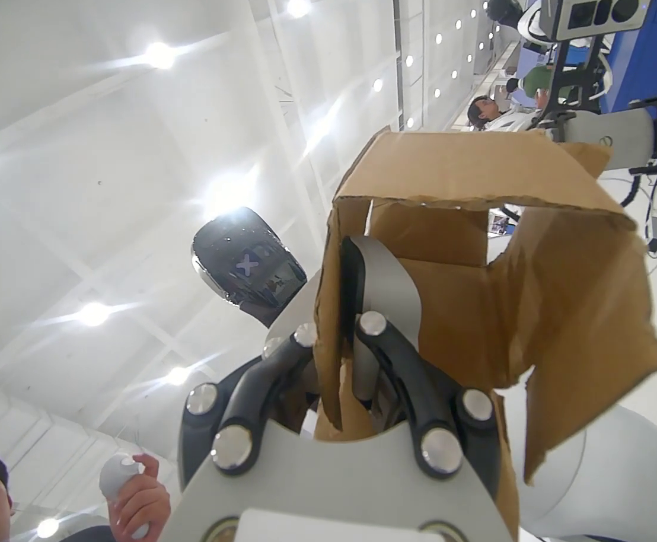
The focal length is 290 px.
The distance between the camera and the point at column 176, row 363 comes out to 4.1 meters.
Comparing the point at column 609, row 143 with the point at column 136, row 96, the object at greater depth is the point at column 136, row 96.
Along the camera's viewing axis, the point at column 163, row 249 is 3.4 meters out.
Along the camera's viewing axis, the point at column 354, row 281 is 0.1 meters out.
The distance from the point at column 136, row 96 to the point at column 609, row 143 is 3.7 meters.
